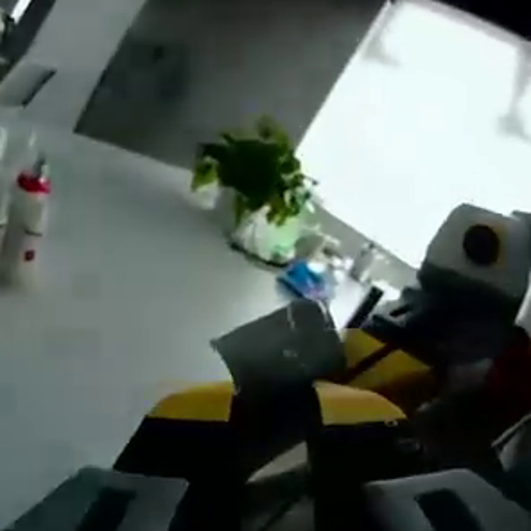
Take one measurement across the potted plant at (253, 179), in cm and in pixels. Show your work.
True size ≈ 40.4 cm
Endpoints: (221, 137), (294, 232)
Size in the image = √((294 - 221)² + (232 - 137)²) = 120 px
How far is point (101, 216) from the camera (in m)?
0.72
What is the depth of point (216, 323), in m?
0.59
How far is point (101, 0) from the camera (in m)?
2.33
